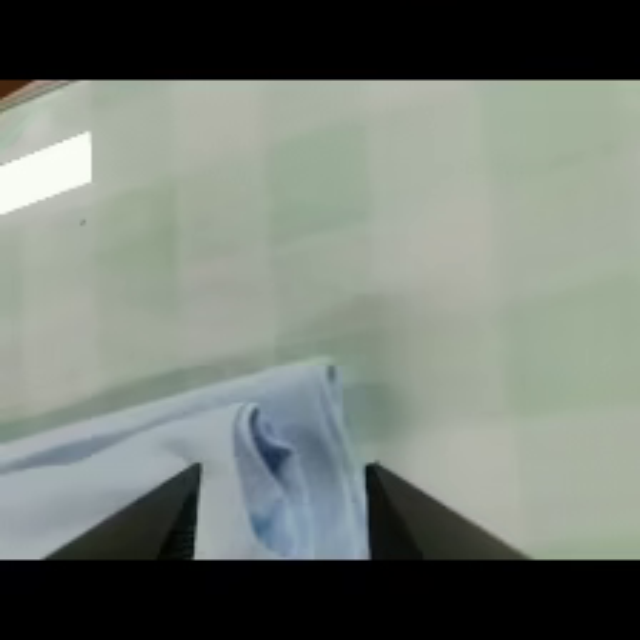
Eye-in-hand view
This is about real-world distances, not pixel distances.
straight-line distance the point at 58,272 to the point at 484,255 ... 18.0 cm
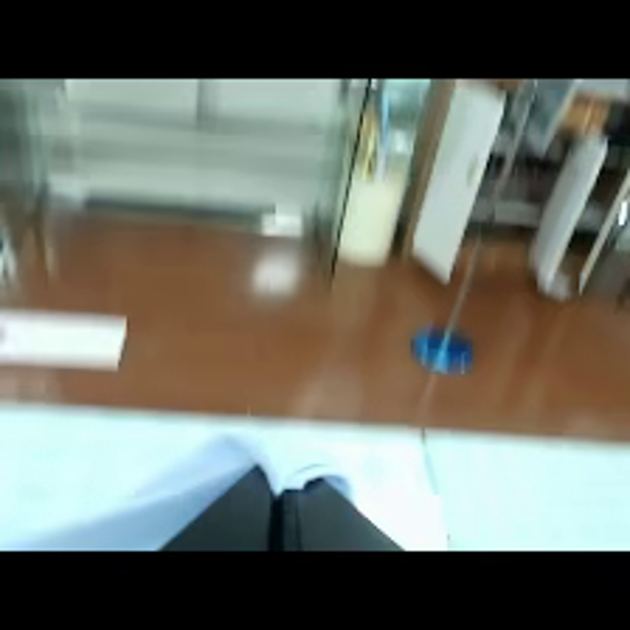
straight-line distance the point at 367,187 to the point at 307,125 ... 45.2 cm
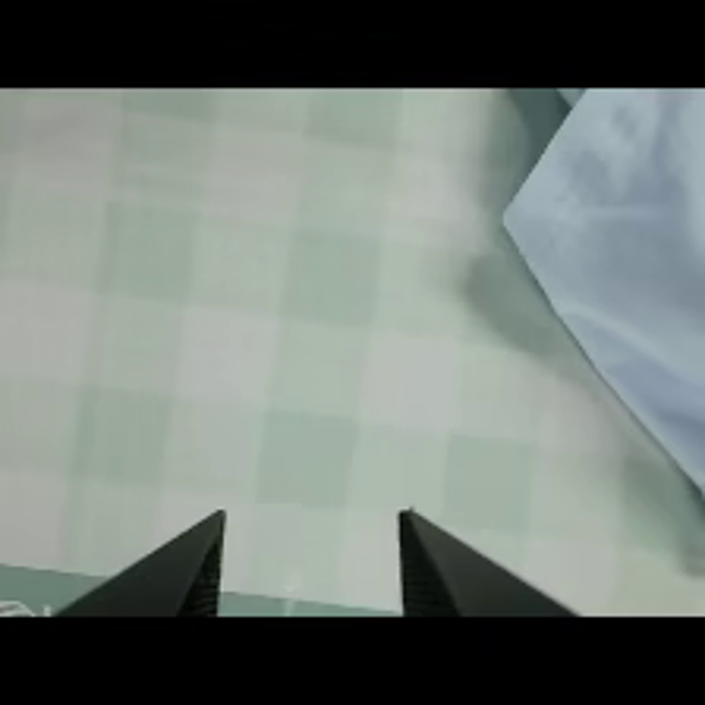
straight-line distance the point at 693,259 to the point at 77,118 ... 28.6 cm
